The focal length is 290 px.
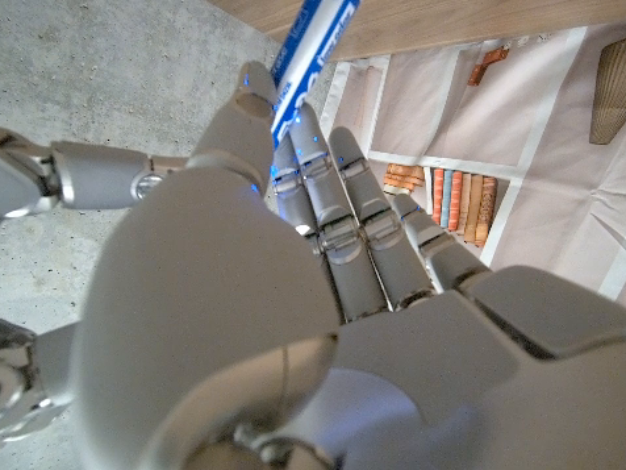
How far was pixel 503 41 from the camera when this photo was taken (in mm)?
463

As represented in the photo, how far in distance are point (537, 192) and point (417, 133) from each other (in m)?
0.257

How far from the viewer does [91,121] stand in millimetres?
669

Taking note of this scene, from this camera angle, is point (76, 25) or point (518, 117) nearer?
point (518, 117)

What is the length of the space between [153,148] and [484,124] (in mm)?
724

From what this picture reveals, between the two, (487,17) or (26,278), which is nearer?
(487,17)

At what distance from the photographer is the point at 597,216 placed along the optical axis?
35.1cm

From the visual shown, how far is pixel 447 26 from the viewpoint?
0.477 metres

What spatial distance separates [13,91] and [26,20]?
0.122 meters

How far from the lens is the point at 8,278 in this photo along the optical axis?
0.682 meters

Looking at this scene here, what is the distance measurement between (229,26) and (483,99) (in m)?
0.610

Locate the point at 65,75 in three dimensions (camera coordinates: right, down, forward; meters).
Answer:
(-0.498, -0.295, 0.629)

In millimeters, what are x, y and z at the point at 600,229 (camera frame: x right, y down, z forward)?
(361, -6, 348)

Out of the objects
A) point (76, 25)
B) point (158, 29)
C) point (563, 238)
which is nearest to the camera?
point (563, 238)

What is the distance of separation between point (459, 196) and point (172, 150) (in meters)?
0.674

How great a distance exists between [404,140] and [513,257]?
31.5 cm

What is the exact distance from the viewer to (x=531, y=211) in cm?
41.4

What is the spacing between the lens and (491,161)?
0.469 meters

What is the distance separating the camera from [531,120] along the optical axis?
0.423 meters

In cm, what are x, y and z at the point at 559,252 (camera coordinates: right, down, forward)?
(33.7, 2.2, 38.1)

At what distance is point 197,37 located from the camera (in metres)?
0.716

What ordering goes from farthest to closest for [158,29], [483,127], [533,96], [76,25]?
[158,29] > [76,25] > [483,127] > [533,96]

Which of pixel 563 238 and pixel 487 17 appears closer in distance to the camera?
pixel 563 238
